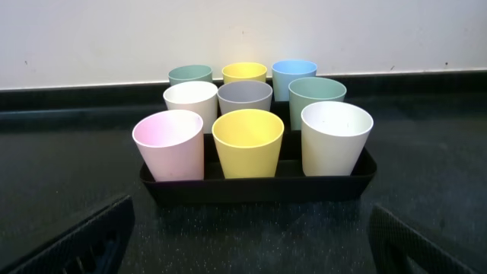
As a shutter curtain closes across the frame starting from the left, which is hidden last, the white cup at x=337, y=124 or the pink cup at x=168, y=132?
The white cup.
A tight bounding box around the pink cup at x=168, y=132 must grow to also include the white cup at x=337, y=124. Which side edge has to be pushed outward, the right or left one?
Right.
